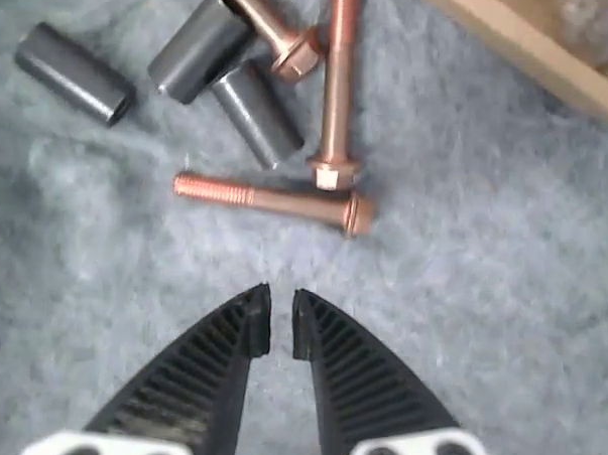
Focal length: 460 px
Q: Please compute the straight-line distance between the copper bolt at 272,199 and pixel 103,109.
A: 2.7 inches
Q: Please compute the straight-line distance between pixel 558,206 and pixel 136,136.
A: 6.6 inches
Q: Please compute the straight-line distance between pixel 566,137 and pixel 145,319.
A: 7.5 inches
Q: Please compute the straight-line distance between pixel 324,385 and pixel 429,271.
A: 4.4 inches
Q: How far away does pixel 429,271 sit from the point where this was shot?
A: 7.6 inches
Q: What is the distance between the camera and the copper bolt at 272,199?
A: 6.9 inches
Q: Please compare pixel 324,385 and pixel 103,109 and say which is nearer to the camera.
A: Pixel 324,385
